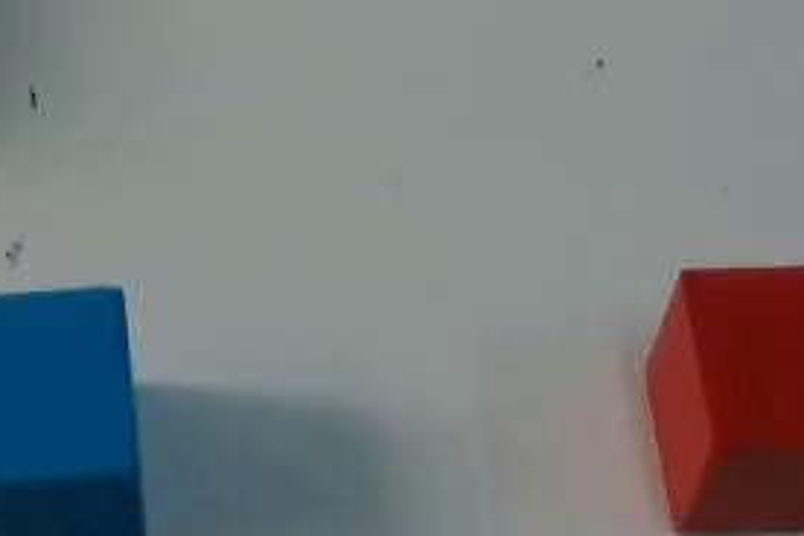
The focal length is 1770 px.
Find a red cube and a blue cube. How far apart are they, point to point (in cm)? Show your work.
Red cube: pixel (779, 397), depth: about 41.1 cm
Blue cube: pixel (30, 423), depth: about 41.0 cm
Offset in the image plane: about 17.3 cm
Depth offset = 41.1 - 41.0 = 0.1 cm
Straight-line distance = sqrt(offset in the image plane^2 + depth offset^2) = sqrt(17.3^2 + 0.1^2) = 17.3 cm
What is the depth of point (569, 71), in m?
0.53
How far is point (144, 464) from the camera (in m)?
0.46
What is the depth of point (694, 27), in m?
0.54
